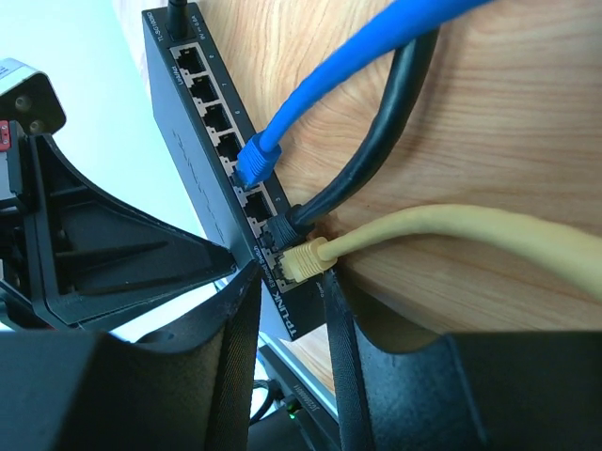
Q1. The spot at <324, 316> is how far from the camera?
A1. The depth is 15.4 centimeters.

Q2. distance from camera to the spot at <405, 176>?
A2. I'd estimate 8.8 centimeters.

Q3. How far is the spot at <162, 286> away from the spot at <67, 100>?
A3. Straight line: 36.8 centimeters.

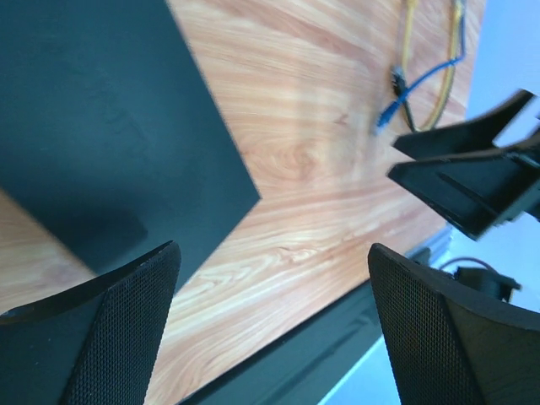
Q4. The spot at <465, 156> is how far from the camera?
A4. The depth is 22.9 centimeters.

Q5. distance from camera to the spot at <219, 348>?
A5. I'd estimate 25.0 centimeters.

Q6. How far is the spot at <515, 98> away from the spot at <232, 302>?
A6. Straight line: 30.1 centimeters.

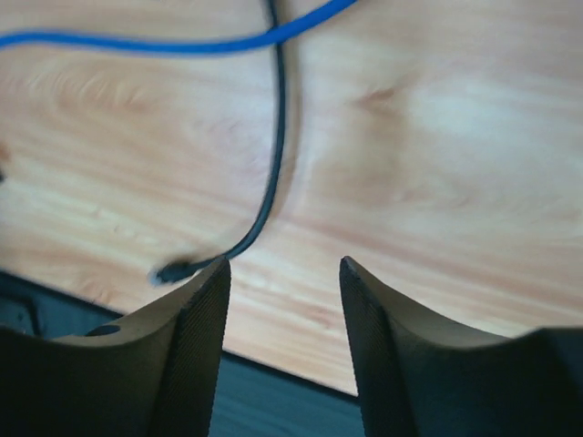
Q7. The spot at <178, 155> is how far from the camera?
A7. The depth is 21.3 centimeters.

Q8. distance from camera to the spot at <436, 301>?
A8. I'd estimate 20.8 centimeters.

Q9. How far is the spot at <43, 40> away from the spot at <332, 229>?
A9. Straight line: 20.2 centimeters.

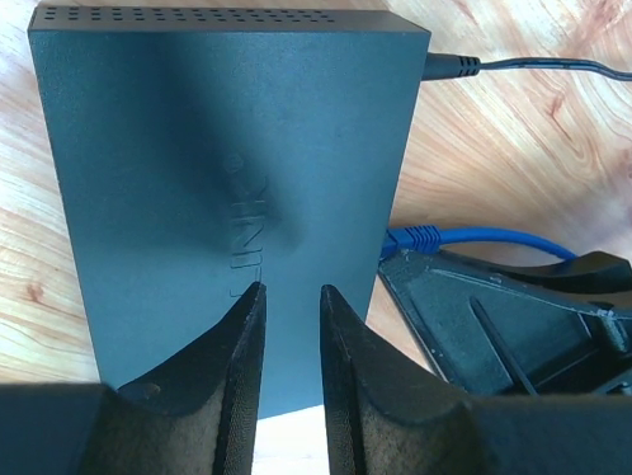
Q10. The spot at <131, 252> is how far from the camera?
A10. The depth is 13.6 centimeters.

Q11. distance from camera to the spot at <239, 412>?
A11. I'd estimate 7.8 centimeters.

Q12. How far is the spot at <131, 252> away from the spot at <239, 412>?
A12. Straight line: 7.4 centimeters.

